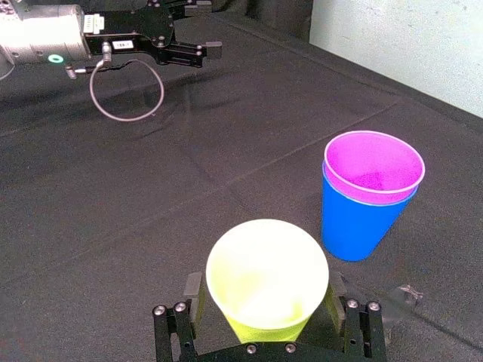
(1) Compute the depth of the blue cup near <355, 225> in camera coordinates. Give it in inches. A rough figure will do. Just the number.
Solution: 8
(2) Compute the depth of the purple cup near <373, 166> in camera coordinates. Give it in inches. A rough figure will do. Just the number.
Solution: 9
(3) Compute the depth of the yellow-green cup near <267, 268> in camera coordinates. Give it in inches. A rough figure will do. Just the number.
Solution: 7
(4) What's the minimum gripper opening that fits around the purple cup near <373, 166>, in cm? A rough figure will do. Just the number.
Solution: 6
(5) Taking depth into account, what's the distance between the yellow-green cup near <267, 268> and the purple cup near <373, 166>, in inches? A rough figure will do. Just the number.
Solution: 5
